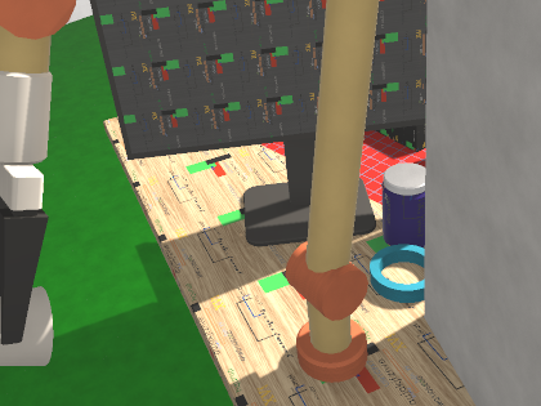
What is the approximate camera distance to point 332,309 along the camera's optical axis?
86.9 cm

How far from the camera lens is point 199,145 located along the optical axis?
1.152m

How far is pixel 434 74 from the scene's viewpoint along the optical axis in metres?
0.776

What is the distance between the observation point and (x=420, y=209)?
1.083 metres

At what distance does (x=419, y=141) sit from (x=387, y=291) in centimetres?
41.0

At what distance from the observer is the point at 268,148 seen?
143.3 centimetres

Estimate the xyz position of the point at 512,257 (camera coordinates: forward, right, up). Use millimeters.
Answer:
(696, 233, -51)

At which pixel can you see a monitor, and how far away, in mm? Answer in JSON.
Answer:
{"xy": [259, 54], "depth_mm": 1067}

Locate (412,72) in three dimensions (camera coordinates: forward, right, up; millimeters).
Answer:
(1101, 223, 204)

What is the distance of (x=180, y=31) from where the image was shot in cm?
103.7

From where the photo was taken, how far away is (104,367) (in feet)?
6.798

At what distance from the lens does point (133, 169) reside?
4.662 ft
